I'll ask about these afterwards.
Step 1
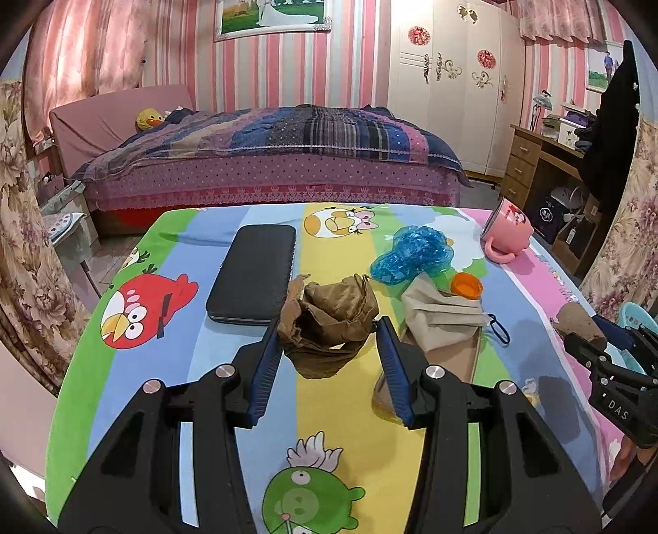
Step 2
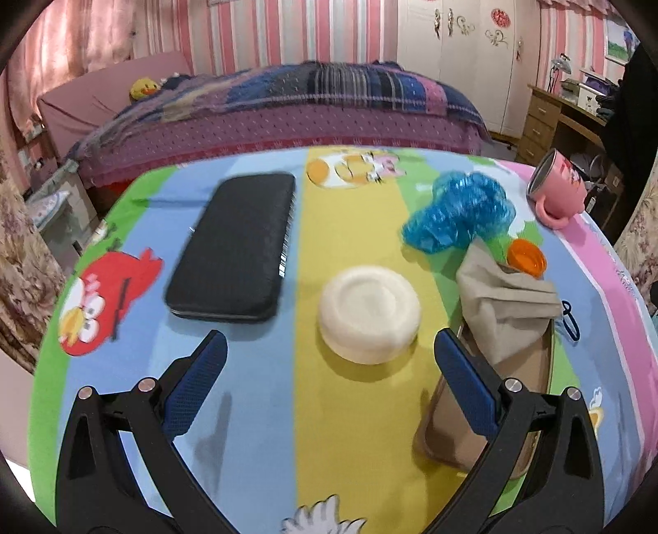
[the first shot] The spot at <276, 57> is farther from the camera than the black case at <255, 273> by 71.8 inches.
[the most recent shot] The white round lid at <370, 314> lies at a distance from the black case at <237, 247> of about 4.0 inches.
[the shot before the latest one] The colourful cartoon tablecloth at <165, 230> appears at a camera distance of 13.7 inches.
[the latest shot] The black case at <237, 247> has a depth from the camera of 6.7 inches.
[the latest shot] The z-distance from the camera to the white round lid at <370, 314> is 5.2 inches.
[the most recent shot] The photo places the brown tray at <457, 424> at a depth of 3.9 inches.
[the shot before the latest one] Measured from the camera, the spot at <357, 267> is 11.7 inches away.
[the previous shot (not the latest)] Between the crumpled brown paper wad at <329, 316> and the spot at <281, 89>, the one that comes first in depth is the crumpled brown paper wad at <329, 316>.
